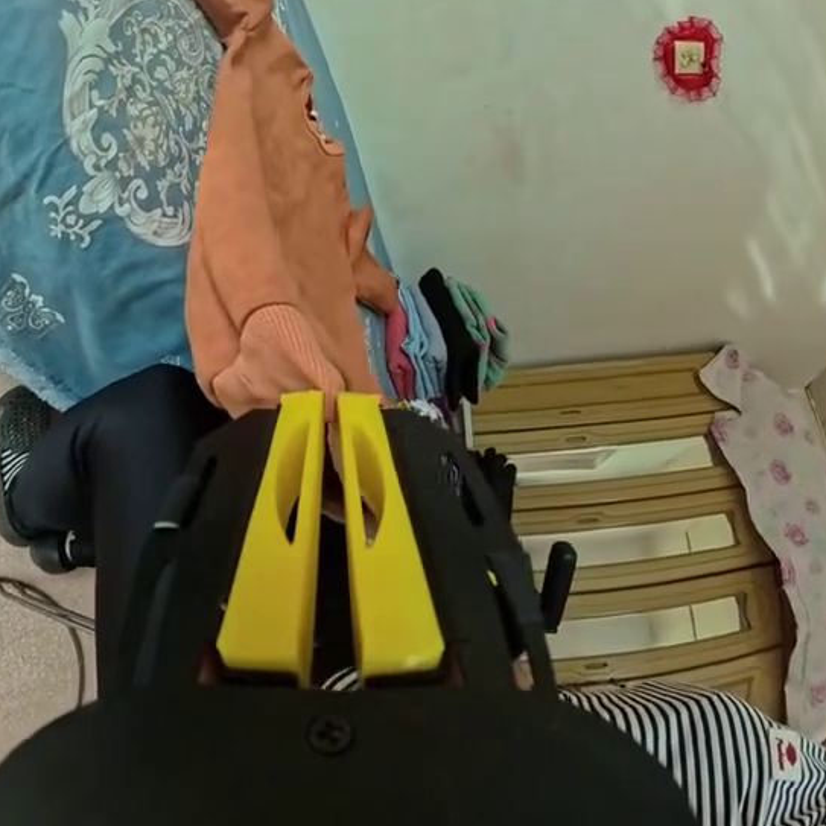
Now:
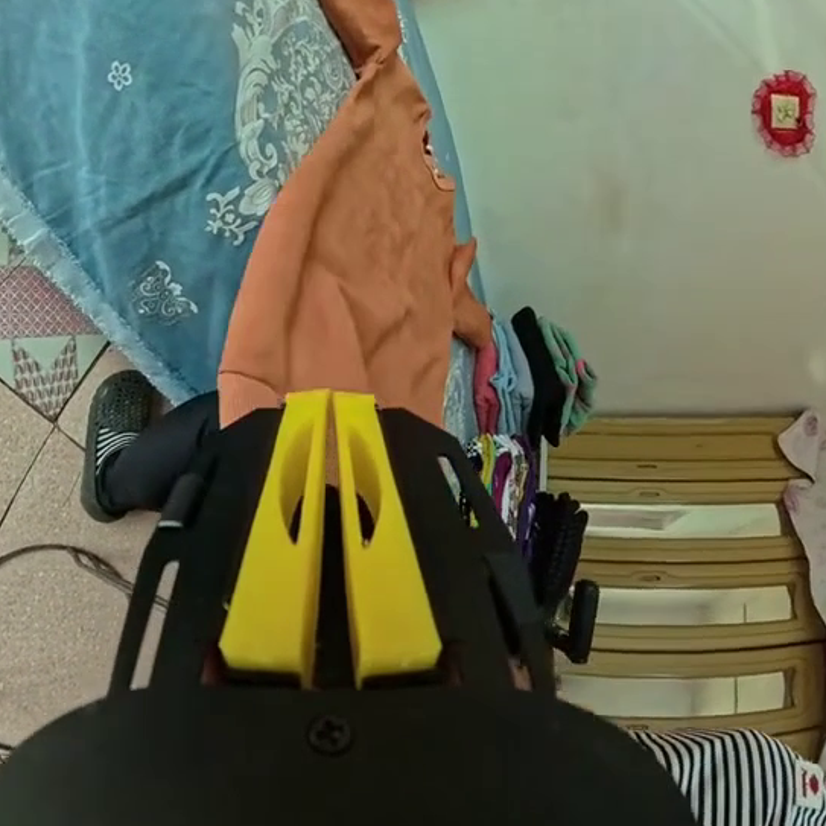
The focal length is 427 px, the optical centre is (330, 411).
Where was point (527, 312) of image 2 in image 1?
[433, 274]
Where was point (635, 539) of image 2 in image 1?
[566, 483]
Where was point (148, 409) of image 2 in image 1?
[46, 424]
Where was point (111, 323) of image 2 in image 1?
out of view
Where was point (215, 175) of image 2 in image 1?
[48, 176]
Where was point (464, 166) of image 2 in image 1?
[356, 131]
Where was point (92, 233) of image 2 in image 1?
out of view
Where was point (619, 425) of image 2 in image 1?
[538, 375]
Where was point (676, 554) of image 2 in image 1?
[610, 494]
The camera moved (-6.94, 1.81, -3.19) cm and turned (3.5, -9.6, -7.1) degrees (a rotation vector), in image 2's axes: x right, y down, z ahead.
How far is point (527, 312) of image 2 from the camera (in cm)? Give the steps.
Same point in image 1: (433, 274)
Lens distortion: too large to triangulate
Estimated depth: about 185.0 cm
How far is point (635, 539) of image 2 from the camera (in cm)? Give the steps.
Same point in image 1: (566, 483)
Lens distortion: too large to triangulate
Estimated depth: about 211.4 cm
